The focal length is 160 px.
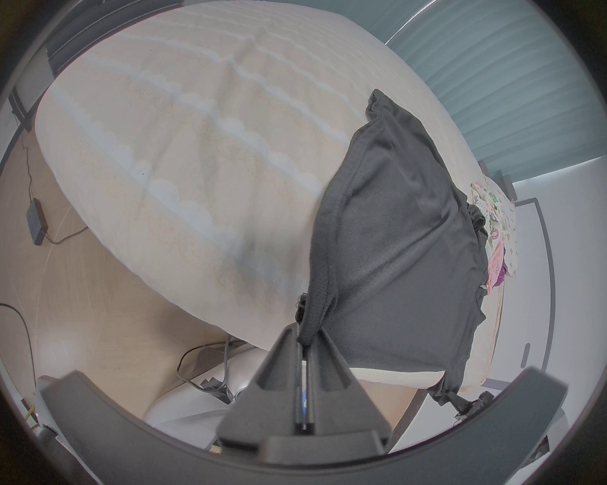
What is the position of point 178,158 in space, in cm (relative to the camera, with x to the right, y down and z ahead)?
(-9.2, -6.2, 9.5)

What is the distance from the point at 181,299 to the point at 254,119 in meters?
0.16

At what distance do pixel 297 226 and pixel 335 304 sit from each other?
0.07 m

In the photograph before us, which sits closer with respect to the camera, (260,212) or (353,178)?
(260,212)

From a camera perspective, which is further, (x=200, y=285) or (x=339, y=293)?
(x=339, y=293)

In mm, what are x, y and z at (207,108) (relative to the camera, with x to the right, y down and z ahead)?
(-84, -118, 106)

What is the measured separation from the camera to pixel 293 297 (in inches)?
4.68

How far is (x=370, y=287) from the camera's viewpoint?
0.14 metres

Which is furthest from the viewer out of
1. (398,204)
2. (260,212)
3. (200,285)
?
(398,204)

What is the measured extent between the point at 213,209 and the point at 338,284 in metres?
0.11

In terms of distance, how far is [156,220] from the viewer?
8.6 centimetres

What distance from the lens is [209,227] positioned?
0.330 ft

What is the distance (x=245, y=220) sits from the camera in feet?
0.36

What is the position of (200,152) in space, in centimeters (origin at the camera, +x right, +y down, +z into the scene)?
(-7.7, -6.8, 10.2)

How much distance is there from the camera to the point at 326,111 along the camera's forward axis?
160 millimetres

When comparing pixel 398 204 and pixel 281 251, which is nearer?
pixel 281 251

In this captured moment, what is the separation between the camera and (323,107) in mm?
159

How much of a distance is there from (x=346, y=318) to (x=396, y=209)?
0.414 feet

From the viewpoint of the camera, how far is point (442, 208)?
0.718 ft

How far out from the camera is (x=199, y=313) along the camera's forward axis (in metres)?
0.09

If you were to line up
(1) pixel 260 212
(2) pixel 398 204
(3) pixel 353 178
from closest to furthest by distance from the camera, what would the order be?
(1) pixel 260 212, (3) pixel 353 178, (2) pixel 398 204

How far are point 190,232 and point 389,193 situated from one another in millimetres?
189

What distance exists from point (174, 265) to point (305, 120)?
0.17 metres
